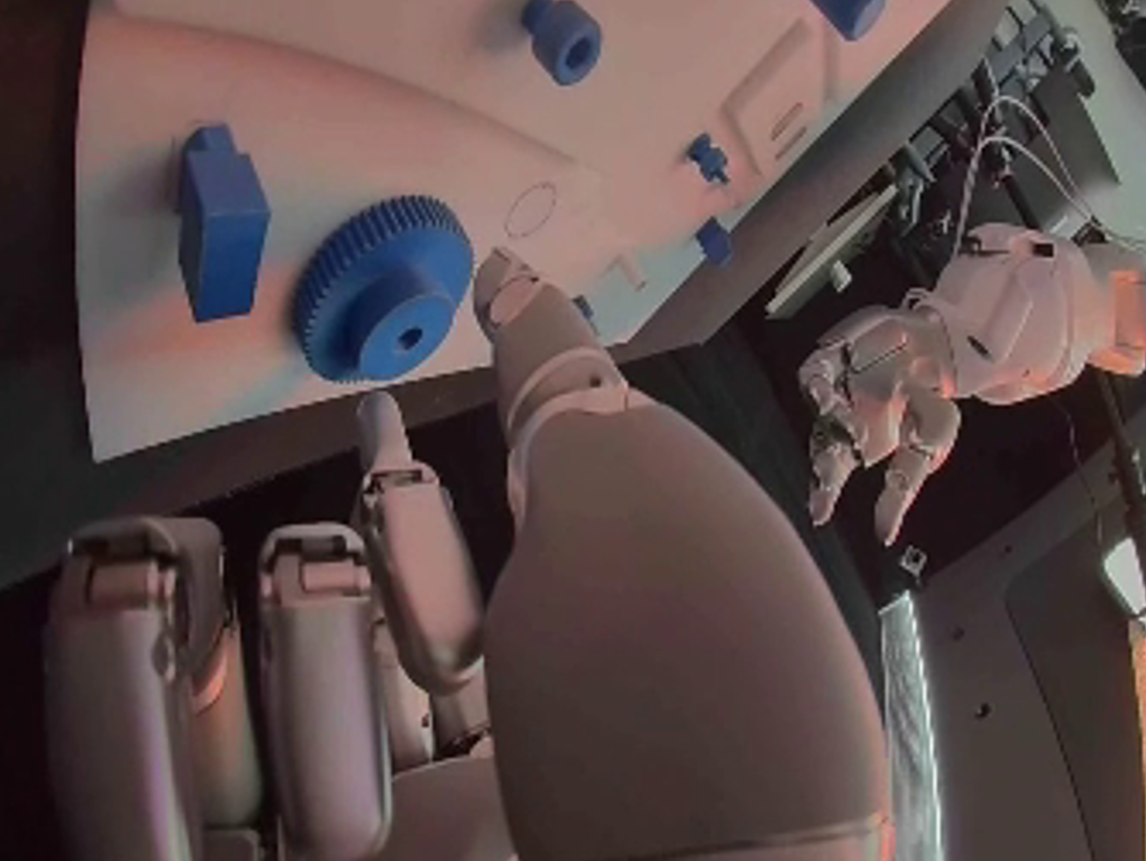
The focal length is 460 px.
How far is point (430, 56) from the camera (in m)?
0.08
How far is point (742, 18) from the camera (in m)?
0.12
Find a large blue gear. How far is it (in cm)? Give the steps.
Pixel: (379, 296)
Endpoints: (300, 342), (468, 242)
Size in pixels = sqrt((468 - 300)**2 + (342 - 242)**2) = 196 px
Real size ~ 5.6 cm
Distance from the camera = focal length * real size / size in pixels = 460 * 5.6 / 196 = 13.1 cm
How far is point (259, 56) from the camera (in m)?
0.07
